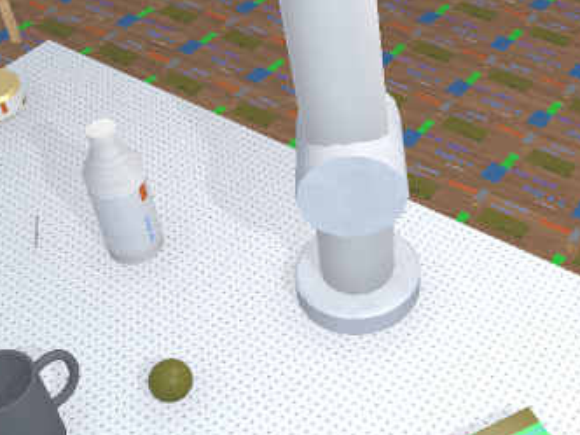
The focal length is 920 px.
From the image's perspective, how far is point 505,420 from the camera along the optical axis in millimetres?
833

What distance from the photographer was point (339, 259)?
3.048 ft

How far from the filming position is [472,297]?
3.240 ft

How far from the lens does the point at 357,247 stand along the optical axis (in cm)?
91.0

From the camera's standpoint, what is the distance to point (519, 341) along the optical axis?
0.940 m

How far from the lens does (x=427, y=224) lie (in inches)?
42.19

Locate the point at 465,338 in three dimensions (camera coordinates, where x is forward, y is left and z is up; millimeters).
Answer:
(951, -184, -127)

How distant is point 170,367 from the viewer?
91.2cm

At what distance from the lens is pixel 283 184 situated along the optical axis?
1.143m

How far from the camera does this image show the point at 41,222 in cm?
113.4
